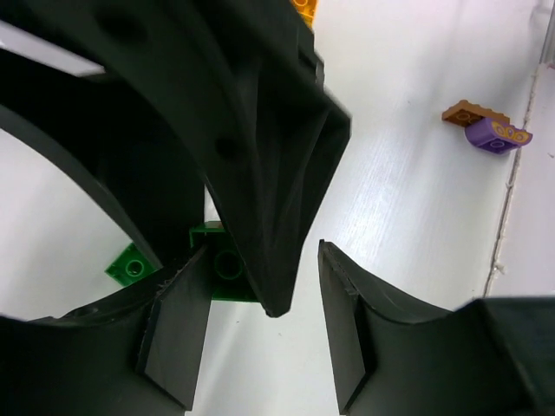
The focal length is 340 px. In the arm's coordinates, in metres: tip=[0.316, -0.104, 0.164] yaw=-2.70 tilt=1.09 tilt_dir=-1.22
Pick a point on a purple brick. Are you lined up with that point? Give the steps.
Purple brick: pixel (494, 136)
Spot straight below the gripper: (265, 250)
Error right in the picture ≈ 0.268 m
Error up in the picture ≈ 0.137 m
Picture right, in the arm's axes = (cos(yaw), sin(yaw)) = (cos(-2.70), sin(-2.70)) = (-0.904, -0.427)
Picture up, in the arm's axes = (-sin(yaw), cos(yaw)) = (0.427, -0.904)
Move = error right × picture right + error up × picture up = 0.268 × (-0.904, -0.427) + 0.137 × (0.427, -0.904) = (-0.184, -0.238) m
Goal = tip + move = (0.316, -0.104) + (-0.184, -0.238) = (0.132, -0.342) m
Distance to move = √((-0.184)² + (-0.238)²) = 0.301 m
Lined up (within 0.02 m)? 0.301 ≥ 0.02, so no
